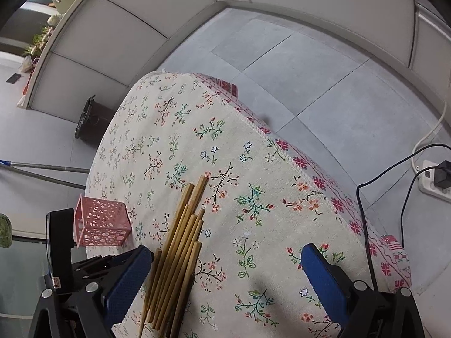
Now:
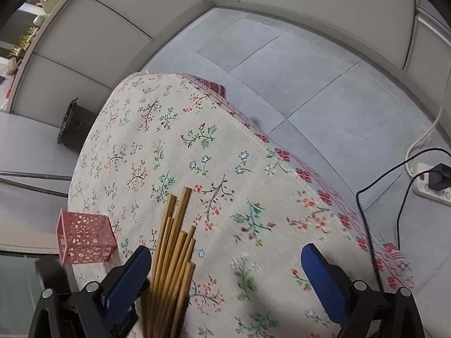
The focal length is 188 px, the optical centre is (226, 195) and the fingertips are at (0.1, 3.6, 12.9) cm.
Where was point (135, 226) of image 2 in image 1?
[150, 210]
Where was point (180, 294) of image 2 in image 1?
[186, 273]
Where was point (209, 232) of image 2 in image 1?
[215, 213]
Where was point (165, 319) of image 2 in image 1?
[171, 298]
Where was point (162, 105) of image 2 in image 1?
[177, 102]
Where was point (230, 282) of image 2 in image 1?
[232, 260]
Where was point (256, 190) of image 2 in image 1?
[257, 176]
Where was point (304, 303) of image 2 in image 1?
[298, 281]
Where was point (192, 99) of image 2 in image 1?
[204, 96]
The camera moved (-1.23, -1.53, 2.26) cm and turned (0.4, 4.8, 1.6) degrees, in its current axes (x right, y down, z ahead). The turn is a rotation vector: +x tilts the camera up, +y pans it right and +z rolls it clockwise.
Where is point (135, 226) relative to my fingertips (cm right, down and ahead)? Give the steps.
Same point in image 1: (150, 210)
Lens distortion: too large to triangulate
Depth: about 25.5 cm
Right of the camera: about -13.7 cm
Down from the camera: about 4.6 cm
From the fingertips = (right, down, depth) - fingertips = (-13.7, 4.6, 25.5) - (0.1, 3.6, 12.9) = (-13.8, 1.0, 12.6) cm
Would closing now pinch that exact spot? no
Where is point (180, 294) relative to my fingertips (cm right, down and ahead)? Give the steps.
Same point in image 1: (186, 273)
Lens distortion: too large to triangulate
Depth: about 19.6 cm
Right of the camera: about -5.5 cm
Down from the camera: about 11.8 cm
From the fingertips = (right, down, depth) - fingertips = (-5.5, 11.8, 19.6) - (0.1, 3.6, 12.9) = (-5.6, 8.2, 6.7) cm
Would closing now pinch that exact spot? no
